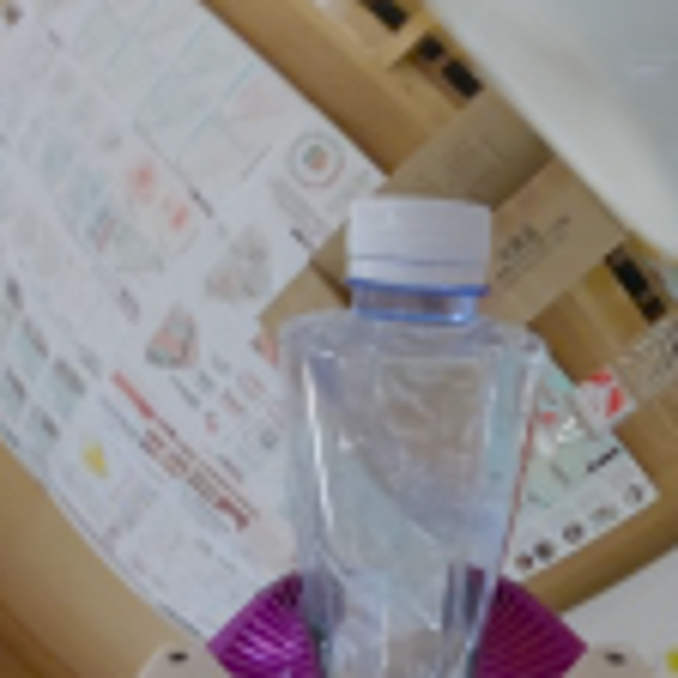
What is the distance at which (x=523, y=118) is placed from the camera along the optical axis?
0.510 metres

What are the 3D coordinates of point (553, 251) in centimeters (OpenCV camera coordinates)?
(21.6, -9.2, 50.3)

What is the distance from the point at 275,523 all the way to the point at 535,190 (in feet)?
2.637

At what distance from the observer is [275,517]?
3.301 feet

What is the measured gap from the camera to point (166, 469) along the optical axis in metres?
1.047

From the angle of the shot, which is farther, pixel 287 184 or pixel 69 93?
pixel 69 93

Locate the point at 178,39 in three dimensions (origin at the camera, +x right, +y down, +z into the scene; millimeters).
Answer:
(-276, -492, 742)

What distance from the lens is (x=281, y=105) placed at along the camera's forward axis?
734 millimetres

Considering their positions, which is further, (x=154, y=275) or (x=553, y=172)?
(x=154, y=275)

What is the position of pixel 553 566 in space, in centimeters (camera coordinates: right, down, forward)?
(39.0, 42.0, 85.7)

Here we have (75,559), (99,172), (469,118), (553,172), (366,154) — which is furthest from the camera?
(75,559)

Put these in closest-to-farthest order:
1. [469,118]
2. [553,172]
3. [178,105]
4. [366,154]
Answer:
1. [553,172]
2. [469,118]
3. [366,154]
4. [178,105]

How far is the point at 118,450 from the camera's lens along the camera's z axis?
1079 millimetres

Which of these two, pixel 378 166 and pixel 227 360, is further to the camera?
pixel 227 360

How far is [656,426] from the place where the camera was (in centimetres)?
74.7

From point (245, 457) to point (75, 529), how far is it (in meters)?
0.666

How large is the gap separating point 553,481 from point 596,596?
255 millimetres

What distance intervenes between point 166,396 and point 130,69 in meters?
0.609

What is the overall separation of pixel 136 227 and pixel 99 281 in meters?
0.145

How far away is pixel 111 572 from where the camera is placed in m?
1.246

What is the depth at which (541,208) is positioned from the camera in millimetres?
492

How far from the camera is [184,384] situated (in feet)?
3.135

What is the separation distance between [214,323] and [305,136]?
349 mm
